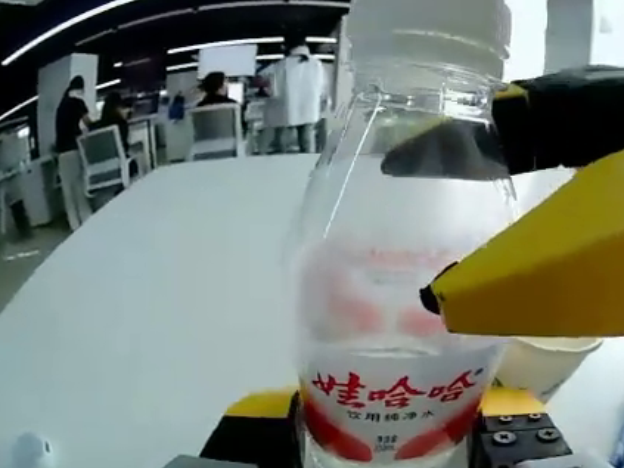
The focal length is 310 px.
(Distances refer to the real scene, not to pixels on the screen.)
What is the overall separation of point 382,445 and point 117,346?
0.730ft

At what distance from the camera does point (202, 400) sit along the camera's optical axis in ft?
0.529

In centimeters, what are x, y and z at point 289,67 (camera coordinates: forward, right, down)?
(233.8, -24.0, -137.3)

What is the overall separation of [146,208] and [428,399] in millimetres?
543

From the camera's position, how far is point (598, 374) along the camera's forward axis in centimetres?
13.7

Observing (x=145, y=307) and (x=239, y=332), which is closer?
(x=239, y=332)

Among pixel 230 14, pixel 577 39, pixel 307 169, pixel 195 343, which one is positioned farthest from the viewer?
pixel 230 14

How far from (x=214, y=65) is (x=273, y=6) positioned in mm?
2210

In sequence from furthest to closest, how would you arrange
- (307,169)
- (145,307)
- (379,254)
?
(307,169) > (145,307) > (379,254)

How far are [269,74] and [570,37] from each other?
269.4 centimetres

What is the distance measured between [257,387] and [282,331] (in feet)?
0.174

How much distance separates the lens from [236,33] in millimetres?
4260

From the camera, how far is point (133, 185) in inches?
26.19

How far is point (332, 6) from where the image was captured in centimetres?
406.2

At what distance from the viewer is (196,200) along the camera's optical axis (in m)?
0.515

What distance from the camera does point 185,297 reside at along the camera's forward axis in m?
0.260

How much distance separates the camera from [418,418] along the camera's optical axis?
0.192 feet

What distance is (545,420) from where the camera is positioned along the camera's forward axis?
0.193ft

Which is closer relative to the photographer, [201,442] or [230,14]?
[201,442]

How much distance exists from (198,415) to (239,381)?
0.036 metres

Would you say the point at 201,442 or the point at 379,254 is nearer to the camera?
the point at 379,254

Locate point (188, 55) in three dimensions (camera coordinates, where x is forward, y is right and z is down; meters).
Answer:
(3.507, -1.788, -2.385)

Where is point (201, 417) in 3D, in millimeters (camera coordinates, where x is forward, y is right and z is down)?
(151, -69, 102)
